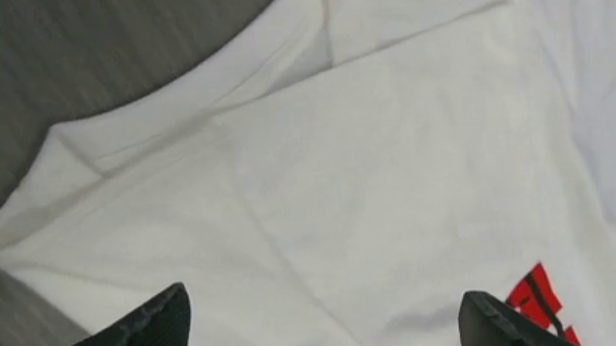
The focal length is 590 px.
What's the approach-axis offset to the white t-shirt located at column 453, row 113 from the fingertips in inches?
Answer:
8
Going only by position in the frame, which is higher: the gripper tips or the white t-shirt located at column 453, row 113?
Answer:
the white t-shirt located at column 453, row 113
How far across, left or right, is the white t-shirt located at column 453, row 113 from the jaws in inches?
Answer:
3 to the right
